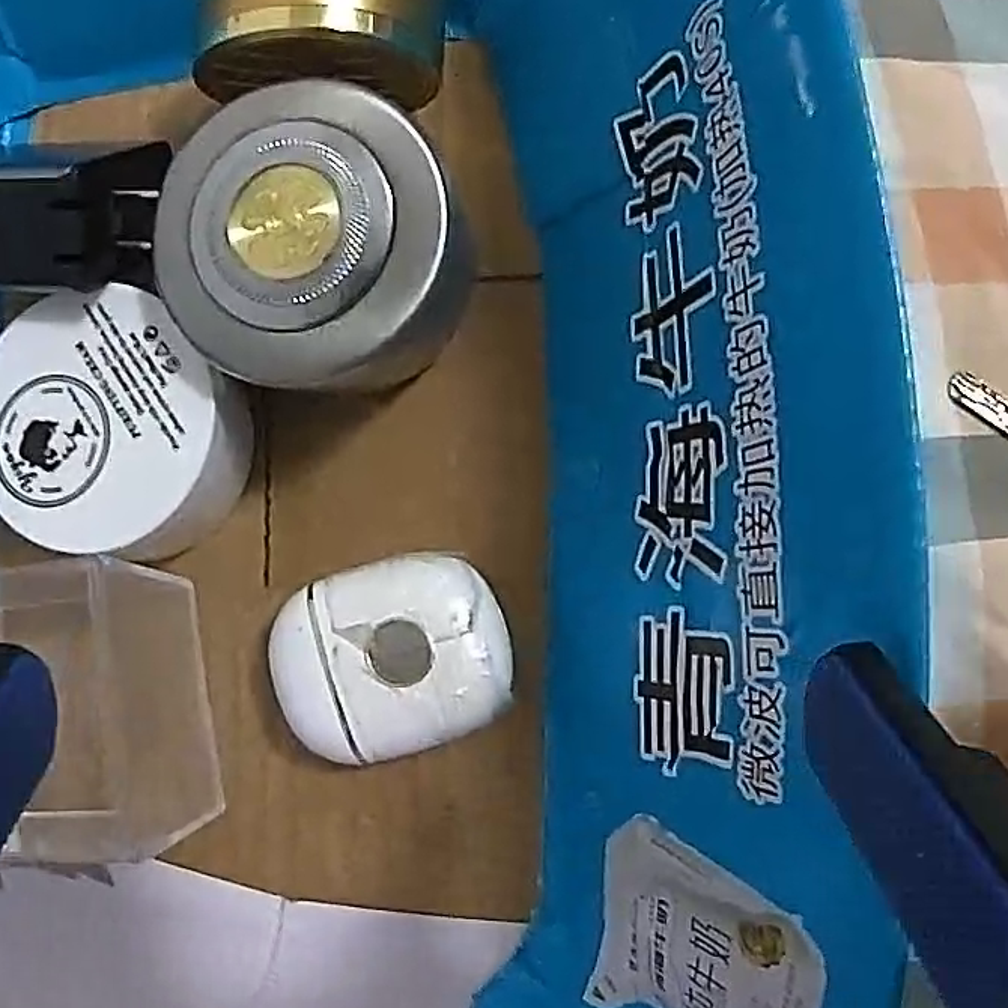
The real-world width of the silver cylinder is close to 0.066 meters.
